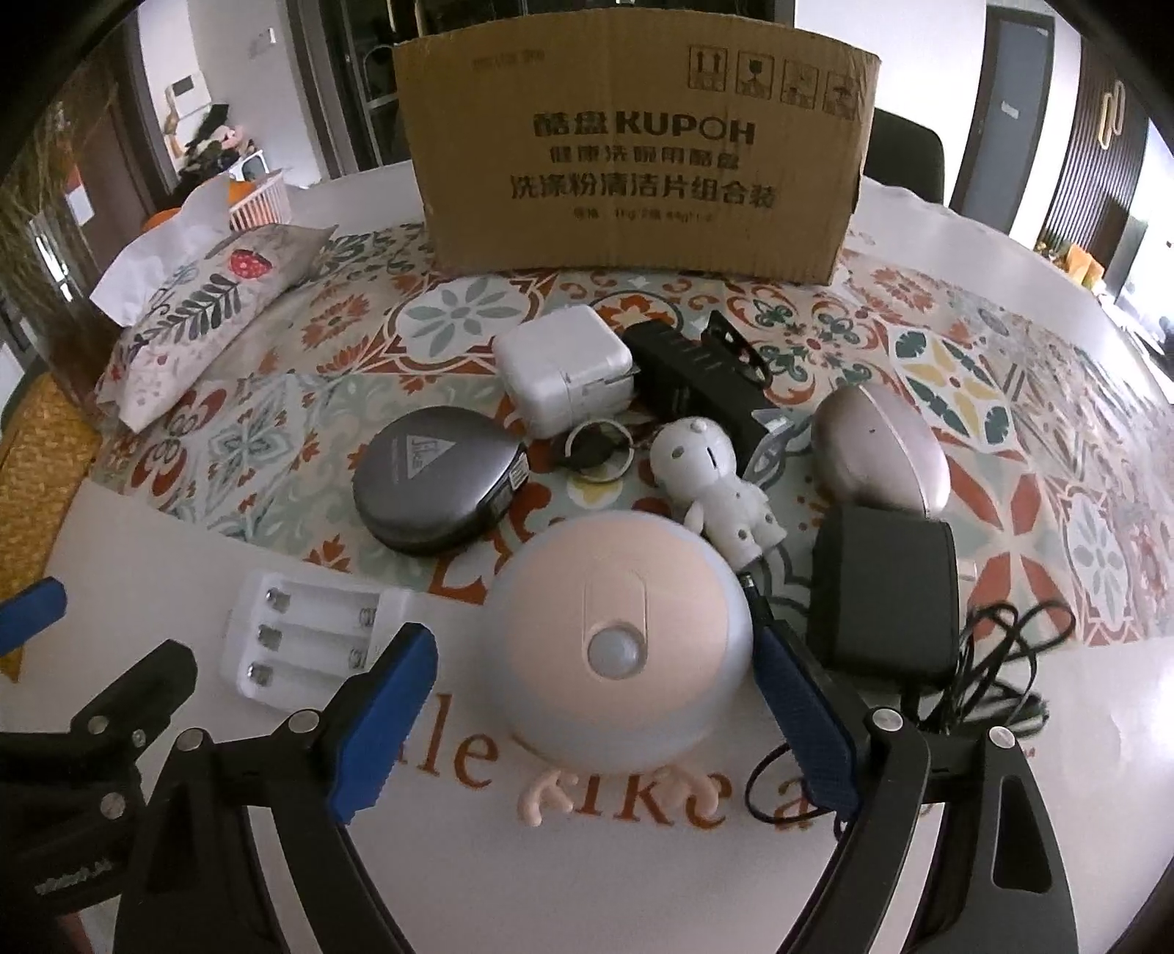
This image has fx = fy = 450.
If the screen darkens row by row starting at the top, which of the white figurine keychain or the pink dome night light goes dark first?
the white figurine keychain

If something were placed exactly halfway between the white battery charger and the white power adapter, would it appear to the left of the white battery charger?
no

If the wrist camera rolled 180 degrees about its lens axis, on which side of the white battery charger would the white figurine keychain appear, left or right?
left

